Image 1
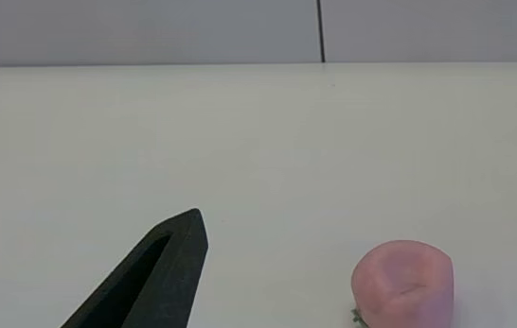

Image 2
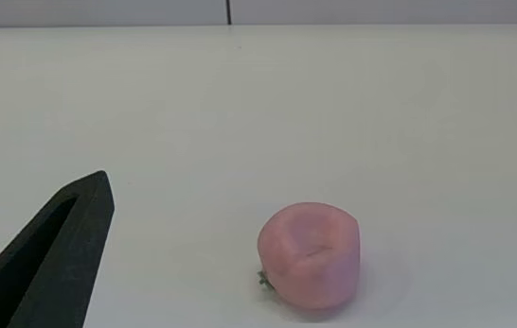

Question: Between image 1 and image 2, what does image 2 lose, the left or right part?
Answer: left

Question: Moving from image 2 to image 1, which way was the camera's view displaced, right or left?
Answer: left

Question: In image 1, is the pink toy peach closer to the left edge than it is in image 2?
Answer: no

